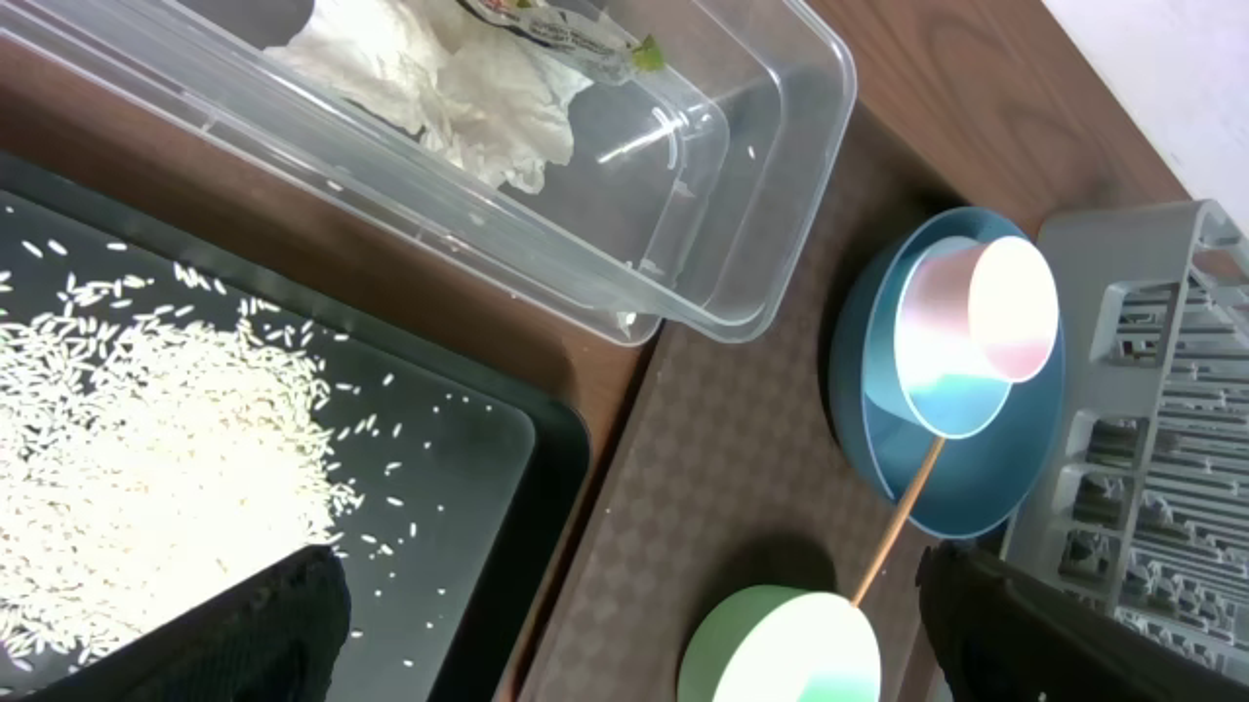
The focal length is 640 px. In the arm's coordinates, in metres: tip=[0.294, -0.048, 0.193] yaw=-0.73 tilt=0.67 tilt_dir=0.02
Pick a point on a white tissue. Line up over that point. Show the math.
White tissue: pixel (453, 78)
Spot straight below the gripper: (388, 421)
Gap right in the image ~ 0.017 m
Gap up in the image ~ 0.134 m
Image right, in the arm's axes = (cos(yaw), sin(yaw)) = (cos(-0.73), sin(-0.73)) = (0.745, -0.667)
Image up, in the arm's axes = (-sin(yaw), cos(yaw)) = (0.667, 0.745)
Move = gap right * image right + gap up * image up = 0.017 * (0.745, -0.667) + 0.134 * (0.667, 0.745) = (0.102, 0.088) m
New position = tip + move = (0.294, -0.048) + (0.102, 0.088) = (0.396, 0.040) m
Distance to move = sqrt(0.102**2 + 0.088**2) = 0.135 m
Lined up to begin with (within 0.02 m)? 0.135 >= 0.02, so no
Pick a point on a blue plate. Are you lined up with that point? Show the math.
Blue plate: pixel (990, 465)
Spot straight below the gripper: (388, 421)
Gap right in the image ~ 0.384 m
Gap up in the image ~ -0.047 m
Image right, in the arm's axes = (cos(yaw), sin(yaw)) = (cos(-0.73), sin(-0.73)) = (0.745, -0.667)
Image up, in the arm's axes = (-sin(yaw), cos(yaw)) = (0.667, 0.745)
Move = gap right * image right + gap up * image up = 0.384 * (0.745, -0.667) + (-0.047) * (0.667, 0.745) = (0.255, -0.291) m
New position = tip + move = (0.294, -0.048) + (0.255, -0.291) = (0.549, -0.339) m
Distance to move = sqrt(0.255**2 + (-0.291)**2) = 0.387 m
Lined up (within 0.02 m)? 0.387 >= 0.02, so no
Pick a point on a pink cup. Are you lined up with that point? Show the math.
Pink cup: pixel (978, 314)
Spot straight below the gripper: (388, 421)
Gap right in the image ~ 0.266 m
Gap up in the image ~ 0.050 m
Image right, in the arm's axes = (cos(yaw), sin(yaw)) = (cos(-0.73), sin(-0.73)) = (0.745, -0.667)
Image up, in the arm's axes = (-sin(yaw), cos(yaw)) = (0.667, 0.745)
Move = gap right * image right + gap up * image up = 0.266 * (0.745, -0.667) + 0.050 * (0.667, 0.745) = (0.232, -0.140) m
New position = tip + move = (0.294, -0.048) + (0.232, -0.140) = (0.526, -0.188) m
Distance to move = sqrt(0.232**2 + (-0.140)**2) = 0.271 m
Lined up (within 0.02 m)? 0.271 >= 0.02, so no
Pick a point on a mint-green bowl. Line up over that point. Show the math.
Mint-green bowl: pixel (783, 644)
Spot straight below the gripper: (388, 421)
Gap right in the image ~ 0.220 m
Gap up in the image ~ -0.144 m
Image right, in the arm's axes = (cos(yaw), sin(yaw)) = (cos(-0.73), sin(-0.73)) = (0.745, -0.667)
Image up, in the arm's axes = (-sin(yaw), cos(yaw)) = (0.667, 0.745)
Move = gap right * image right + gap up * image up = 0.220 * (0.745, -0.667) + (-0.144) * (0.667, 0.745) = (0.068, -0.254) m
New position = tip + move = (0.294, -0.048) + (0.068, -0.254) = (0.362, -0.302) m
Distance to move = sqrt(0.068**2 + (-0.254)**2) = 0.263 m
Lined up to begin with (within 0.02 m)? 0.263 >= 0.02, so no
